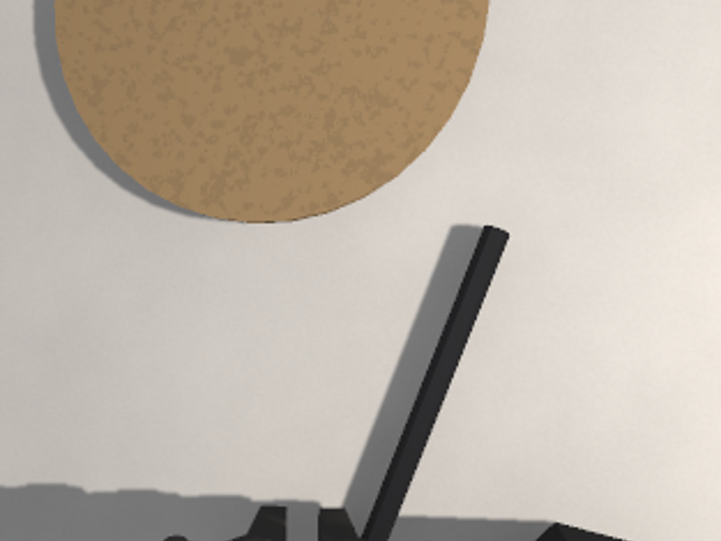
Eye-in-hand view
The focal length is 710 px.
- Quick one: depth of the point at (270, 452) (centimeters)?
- approx. 16 cm
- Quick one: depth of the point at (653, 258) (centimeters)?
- approx. 15 cm
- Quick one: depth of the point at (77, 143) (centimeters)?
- approx. 16 cm
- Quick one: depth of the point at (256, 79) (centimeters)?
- approx. 16 cm
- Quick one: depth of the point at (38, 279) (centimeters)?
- approx. 16 cm
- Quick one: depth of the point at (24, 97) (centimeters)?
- approx. 16 cm
